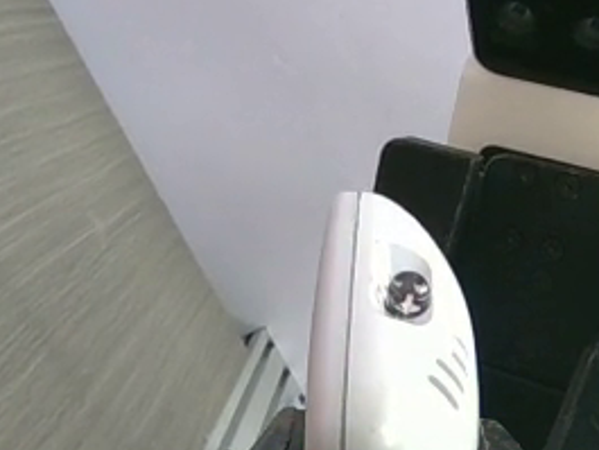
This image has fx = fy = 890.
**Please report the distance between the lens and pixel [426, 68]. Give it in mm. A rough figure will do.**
approximately 706 millimetres

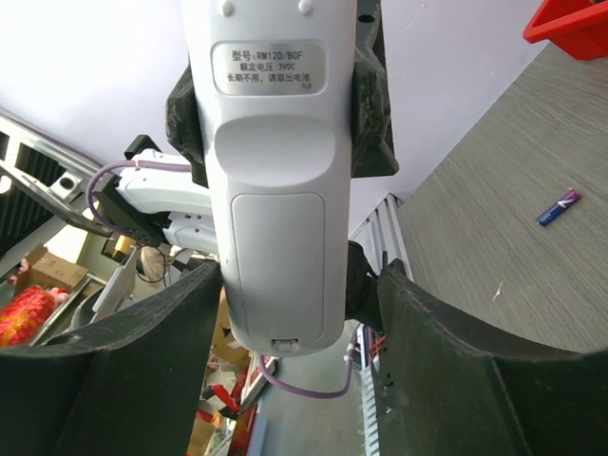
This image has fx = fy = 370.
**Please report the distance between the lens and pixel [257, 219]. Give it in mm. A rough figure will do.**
approximately 110 millimetres

